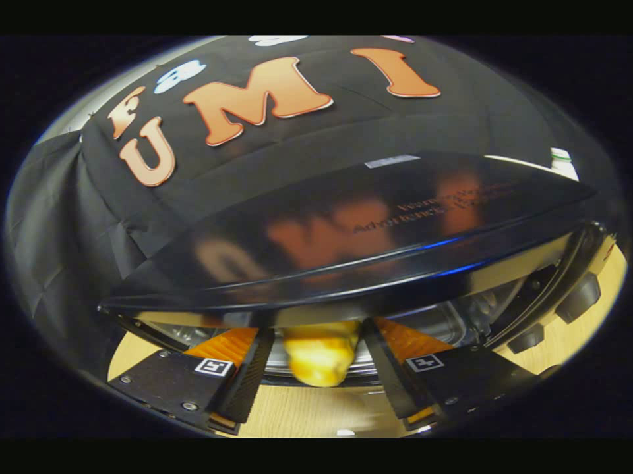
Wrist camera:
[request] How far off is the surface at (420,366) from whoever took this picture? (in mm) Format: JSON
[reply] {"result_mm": 65}
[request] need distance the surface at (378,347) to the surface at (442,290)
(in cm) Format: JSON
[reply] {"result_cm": 6.5}
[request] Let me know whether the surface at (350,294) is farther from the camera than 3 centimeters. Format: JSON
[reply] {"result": true}
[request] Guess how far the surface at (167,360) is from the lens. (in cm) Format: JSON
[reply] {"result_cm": 6.1}
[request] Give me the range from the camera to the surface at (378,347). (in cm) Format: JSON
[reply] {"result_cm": 10.1}
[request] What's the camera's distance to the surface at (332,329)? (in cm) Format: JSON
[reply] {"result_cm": 12.5}
